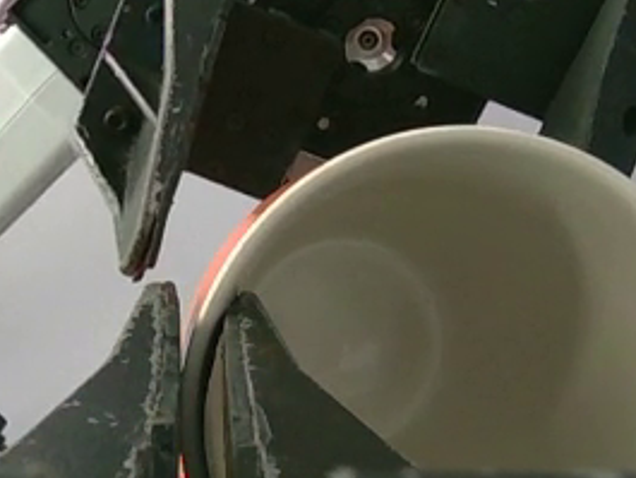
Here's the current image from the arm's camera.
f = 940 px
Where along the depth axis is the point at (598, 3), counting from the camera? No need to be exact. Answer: 10 inches
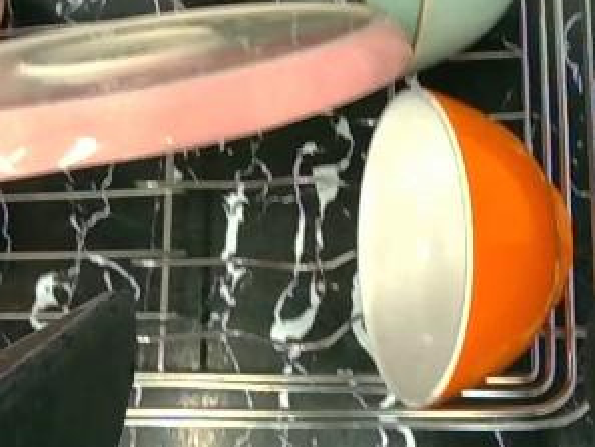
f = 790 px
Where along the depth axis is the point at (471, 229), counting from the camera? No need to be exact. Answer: 9 inches
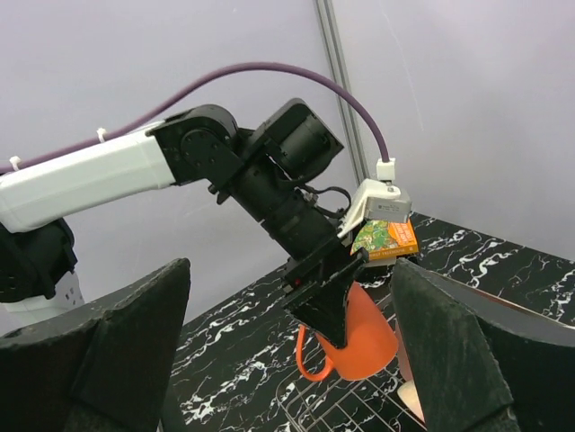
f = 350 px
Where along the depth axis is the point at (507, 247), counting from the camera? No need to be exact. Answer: 28 inches
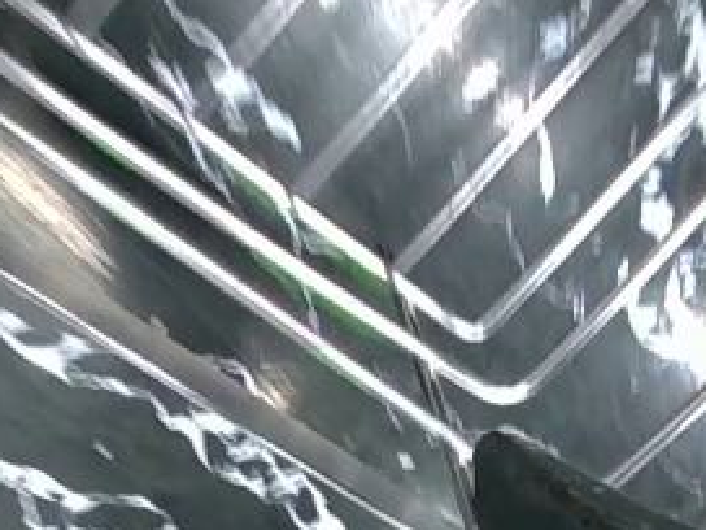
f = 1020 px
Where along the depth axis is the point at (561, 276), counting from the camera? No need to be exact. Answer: 11 inches
